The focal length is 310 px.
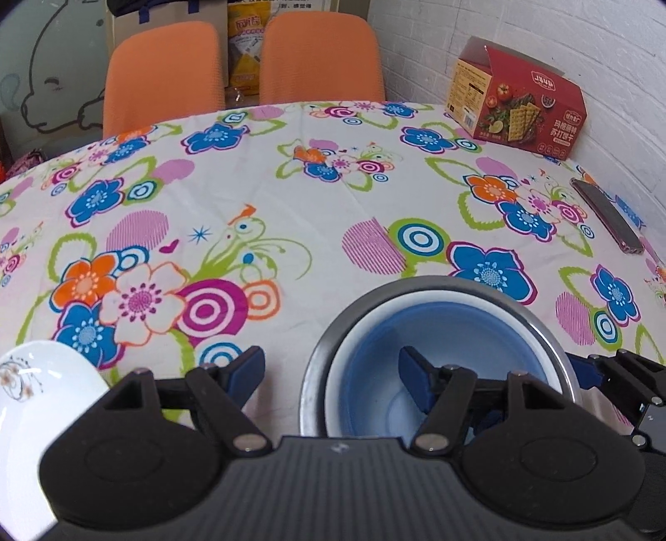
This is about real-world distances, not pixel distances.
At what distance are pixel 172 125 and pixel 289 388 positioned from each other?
402 millimetres

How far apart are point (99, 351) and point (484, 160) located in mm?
460

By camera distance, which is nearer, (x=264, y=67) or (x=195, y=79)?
(x=195, y=79)

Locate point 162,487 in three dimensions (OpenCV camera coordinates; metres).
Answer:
(-0.033, 0.039, 0.040)

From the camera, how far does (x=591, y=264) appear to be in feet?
0.850

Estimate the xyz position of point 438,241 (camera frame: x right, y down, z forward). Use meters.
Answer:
(0.077, -0.029, 0.247)

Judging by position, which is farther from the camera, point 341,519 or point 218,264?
point 218,264

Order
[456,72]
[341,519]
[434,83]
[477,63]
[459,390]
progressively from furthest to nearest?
[434,83] > [456,72] > [477,63] > [459,390] > [341,519]

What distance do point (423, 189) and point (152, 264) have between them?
0.833 ft

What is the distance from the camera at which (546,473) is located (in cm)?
4.2

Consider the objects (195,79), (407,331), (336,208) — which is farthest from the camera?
(195,79)

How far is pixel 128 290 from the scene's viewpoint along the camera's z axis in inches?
7.19

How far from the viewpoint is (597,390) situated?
0.165m

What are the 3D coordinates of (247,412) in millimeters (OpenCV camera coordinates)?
(-51, 71, 146)

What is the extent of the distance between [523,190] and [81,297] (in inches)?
18.42

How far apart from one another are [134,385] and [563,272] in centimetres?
32.5

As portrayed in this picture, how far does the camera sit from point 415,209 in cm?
27.2

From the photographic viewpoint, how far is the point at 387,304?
0.142 meters

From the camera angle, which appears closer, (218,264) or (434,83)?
(218,264)

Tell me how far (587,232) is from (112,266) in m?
0.502

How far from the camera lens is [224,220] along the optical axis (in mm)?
237

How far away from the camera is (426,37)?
720 mm

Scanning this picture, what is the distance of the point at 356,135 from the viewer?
1.181ft
